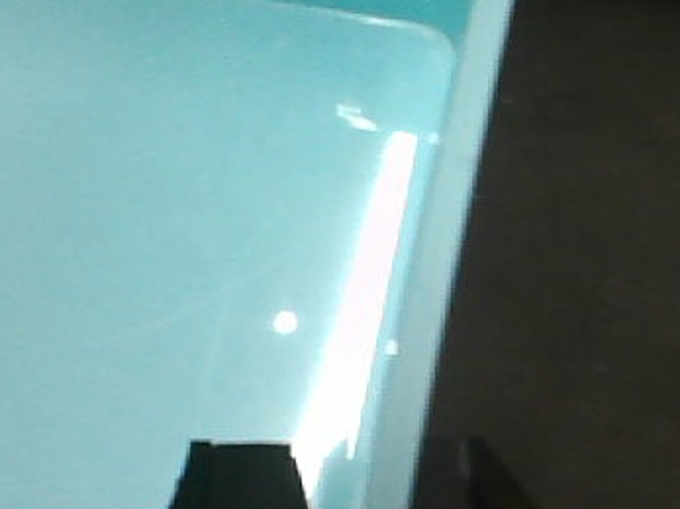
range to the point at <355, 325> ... 19.7 centimetres.
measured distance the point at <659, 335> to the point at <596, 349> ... 4.0 centimetres.
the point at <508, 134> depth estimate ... 70.7 centimetres.
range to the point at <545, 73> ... 73.7 centimetres.
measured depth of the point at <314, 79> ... 21.3 centimetres.
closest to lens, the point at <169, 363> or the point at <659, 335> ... The point at <169, 363>.
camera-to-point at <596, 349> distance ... 60.9 centimetres.
